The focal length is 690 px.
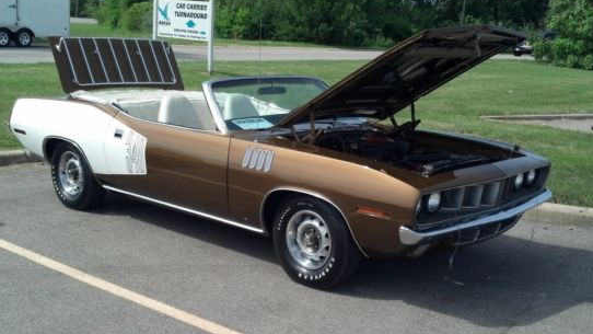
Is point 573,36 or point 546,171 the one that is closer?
point 546,171

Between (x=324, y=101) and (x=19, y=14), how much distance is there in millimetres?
24733

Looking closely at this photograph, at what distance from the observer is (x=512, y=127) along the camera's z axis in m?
11.8

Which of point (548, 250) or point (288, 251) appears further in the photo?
point (548, 250)

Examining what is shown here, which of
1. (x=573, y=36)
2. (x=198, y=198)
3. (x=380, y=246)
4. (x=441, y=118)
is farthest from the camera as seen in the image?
(x=573, y=36)

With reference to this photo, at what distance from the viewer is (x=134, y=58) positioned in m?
7.75

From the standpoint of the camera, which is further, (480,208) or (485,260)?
(485,260)

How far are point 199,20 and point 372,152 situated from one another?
15163 mm

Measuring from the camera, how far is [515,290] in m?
4.93

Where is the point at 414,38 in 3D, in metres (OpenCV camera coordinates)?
(0.73, -0.80, 4.30)

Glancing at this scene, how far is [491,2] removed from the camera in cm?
7259

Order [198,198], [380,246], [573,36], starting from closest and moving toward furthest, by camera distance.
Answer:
1. [380,246]
2. [198,198]
3. [573,36]

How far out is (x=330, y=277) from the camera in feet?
15.2

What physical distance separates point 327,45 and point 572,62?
17136 millimetres

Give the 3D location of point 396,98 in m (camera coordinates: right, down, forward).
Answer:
(0.85, -0.58, 5.85)

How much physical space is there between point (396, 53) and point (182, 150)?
188 cm

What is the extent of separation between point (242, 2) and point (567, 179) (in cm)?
4417

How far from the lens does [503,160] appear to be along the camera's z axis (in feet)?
16.8

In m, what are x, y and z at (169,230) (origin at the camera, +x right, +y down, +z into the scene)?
(-1.10, 0.55, 6.03)

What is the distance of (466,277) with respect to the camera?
5.16 metres

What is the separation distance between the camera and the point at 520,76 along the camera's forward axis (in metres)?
25.4

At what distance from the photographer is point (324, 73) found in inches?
853

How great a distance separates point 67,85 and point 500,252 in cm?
453
